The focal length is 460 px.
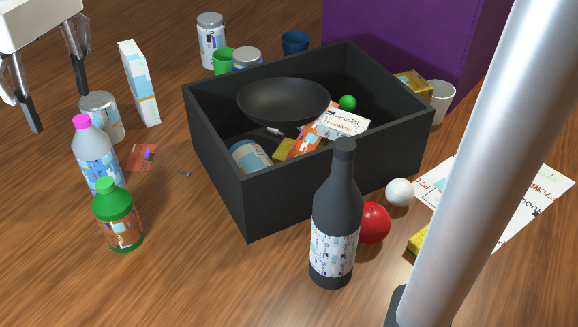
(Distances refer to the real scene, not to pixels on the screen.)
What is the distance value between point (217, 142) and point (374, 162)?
30.1cm

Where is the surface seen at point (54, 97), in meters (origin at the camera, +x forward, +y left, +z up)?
(1.178, 0.599, 0.168)

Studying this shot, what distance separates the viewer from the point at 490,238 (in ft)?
1.284

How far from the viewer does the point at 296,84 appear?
991 millimetres

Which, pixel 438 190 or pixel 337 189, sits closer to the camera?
pixel 337 189

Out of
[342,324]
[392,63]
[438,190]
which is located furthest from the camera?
[392,63]

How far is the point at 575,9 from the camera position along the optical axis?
0.819 feet

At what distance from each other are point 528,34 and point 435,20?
0.800 m

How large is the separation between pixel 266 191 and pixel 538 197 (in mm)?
568

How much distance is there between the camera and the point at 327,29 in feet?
4.029

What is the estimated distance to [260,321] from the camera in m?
0.745

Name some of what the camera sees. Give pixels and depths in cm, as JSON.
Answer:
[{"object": "card", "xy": [141, 158], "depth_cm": 101.6}, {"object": "can", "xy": [103, 114], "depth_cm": 98.1}, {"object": "ball", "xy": [399, 192], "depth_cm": 88.0}, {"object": "box", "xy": [341, 124], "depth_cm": 88.3}]

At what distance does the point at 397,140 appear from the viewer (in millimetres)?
871

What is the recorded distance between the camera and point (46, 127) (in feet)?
3.591

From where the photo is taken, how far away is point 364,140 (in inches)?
32.39

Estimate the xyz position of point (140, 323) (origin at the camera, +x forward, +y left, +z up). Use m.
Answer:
(0.742, 0.239, -0.258)

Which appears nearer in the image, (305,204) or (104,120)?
(305,204)

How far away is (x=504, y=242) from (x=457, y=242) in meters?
0.523
